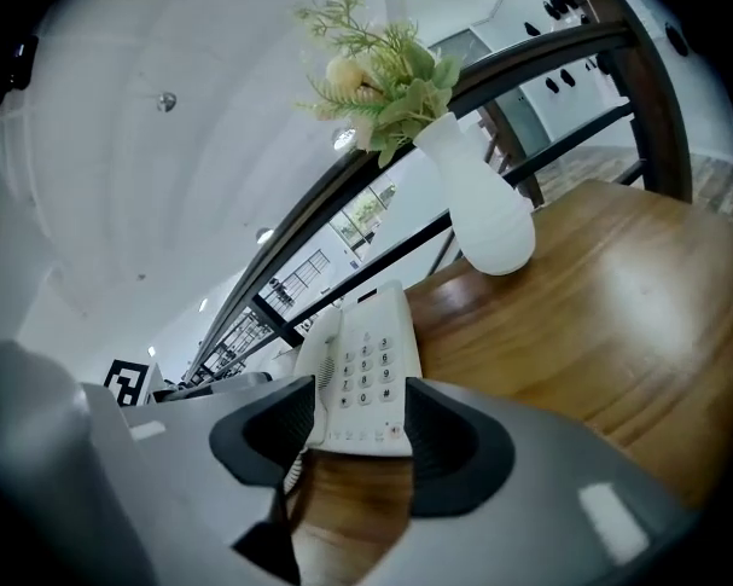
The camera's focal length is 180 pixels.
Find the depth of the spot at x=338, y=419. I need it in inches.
7.0

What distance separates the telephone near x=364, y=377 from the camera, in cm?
19.1

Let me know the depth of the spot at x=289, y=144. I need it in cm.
341.6

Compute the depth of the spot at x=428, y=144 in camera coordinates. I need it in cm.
17.5

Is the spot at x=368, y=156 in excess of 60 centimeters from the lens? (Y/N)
N

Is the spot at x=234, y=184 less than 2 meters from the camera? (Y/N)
N

